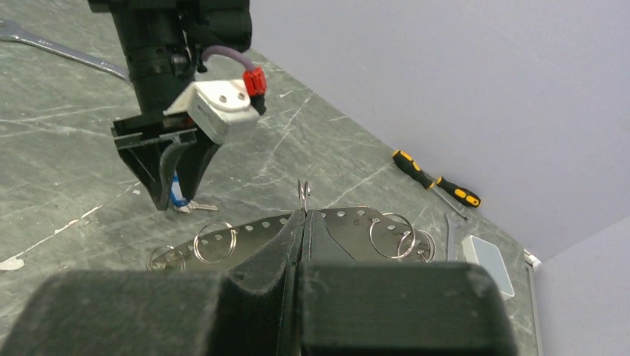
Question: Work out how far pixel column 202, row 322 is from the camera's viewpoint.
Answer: about 3.2 cm

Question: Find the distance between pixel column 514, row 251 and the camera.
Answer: about 66.1 cm

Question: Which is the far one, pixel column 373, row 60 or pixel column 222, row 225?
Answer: pixel column 373, row 60

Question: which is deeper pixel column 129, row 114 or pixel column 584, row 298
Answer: pixel column 584, row 298

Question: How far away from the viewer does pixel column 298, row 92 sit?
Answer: about 69.1 cm

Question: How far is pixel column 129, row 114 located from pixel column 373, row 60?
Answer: about 44.6 cm

